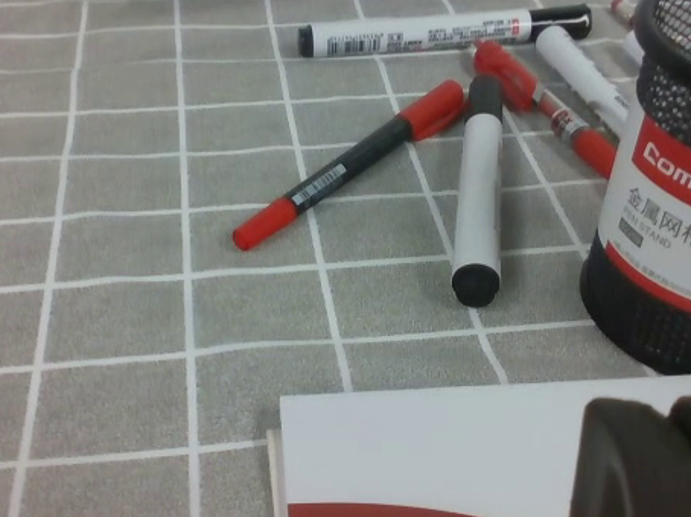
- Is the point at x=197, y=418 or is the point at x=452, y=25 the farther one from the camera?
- The point at x=452, y=25 is further.
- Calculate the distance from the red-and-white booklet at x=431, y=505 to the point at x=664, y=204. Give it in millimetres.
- Best guess: 108 mm.
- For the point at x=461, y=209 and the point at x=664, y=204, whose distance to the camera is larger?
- The point at x=461, y=209 is farther.
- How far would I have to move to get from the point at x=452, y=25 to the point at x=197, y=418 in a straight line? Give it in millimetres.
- Roughly 260 mm in a straight line.
